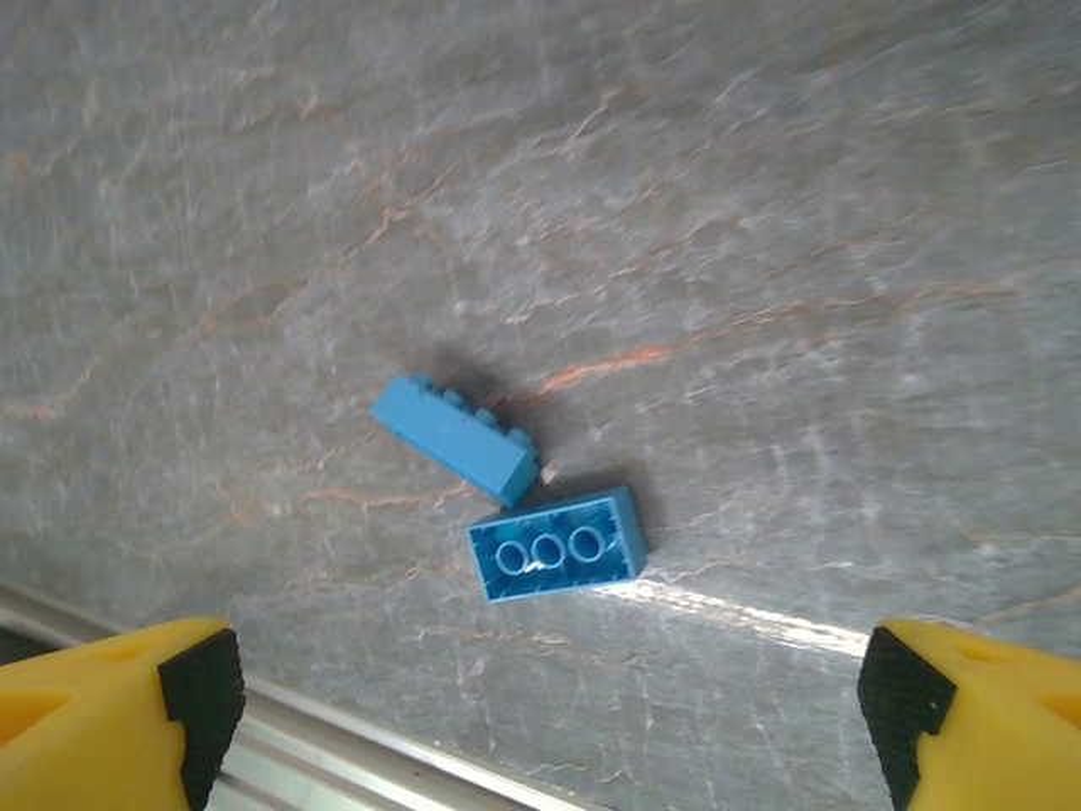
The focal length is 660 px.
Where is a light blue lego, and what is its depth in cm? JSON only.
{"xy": [429, 418], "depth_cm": 25.4}
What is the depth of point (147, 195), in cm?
34.7
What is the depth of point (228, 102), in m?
0.32
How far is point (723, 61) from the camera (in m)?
0.23
